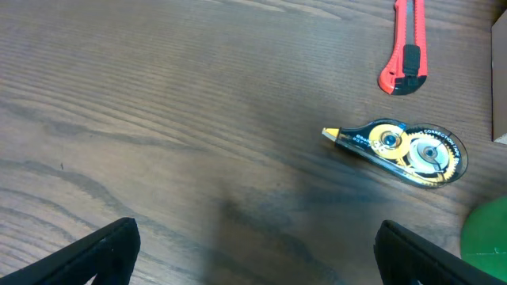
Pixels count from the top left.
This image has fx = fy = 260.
Check whether the red utility knife seen at (x=402, y=78) lies right of the TCP.
(A) Yes
(B) No
(A)
what is distance of the red utility knife seen at (x=402, y=78) to the camera
(A) 11.3 cm
(B) 5.3 cm
(C) 50.8 cm
(D) 24.0 cm
(D)
